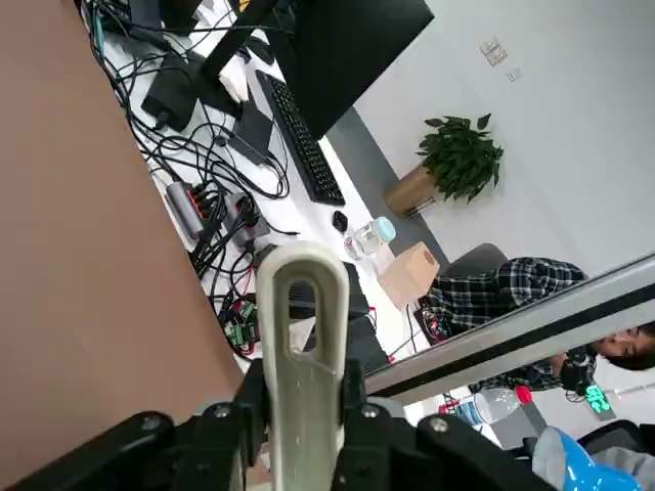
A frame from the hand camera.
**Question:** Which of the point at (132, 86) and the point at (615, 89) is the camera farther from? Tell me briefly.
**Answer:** The point at (615, 89) is farther.

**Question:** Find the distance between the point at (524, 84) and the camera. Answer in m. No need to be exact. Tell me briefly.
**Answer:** Somewhere near 2.9 metres.

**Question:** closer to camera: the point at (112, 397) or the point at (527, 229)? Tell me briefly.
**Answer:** The point at (112, 397) is closer.

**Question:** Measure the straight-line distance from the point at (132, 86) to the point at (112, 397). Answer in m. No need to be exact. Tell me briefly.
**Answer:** About 0.5 metres apart.

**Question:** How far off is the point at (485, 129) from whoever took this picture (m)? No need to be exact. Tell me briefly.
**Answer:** Its depth is about 3.1 metres.

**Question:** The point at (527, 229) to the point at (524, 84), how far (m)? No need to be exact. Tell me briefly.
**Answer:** My estimate is 1.1 metres.

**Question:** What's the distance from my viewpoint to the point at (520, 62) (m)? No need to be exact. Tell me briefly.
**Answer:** I'd estimate 2.9 metres.

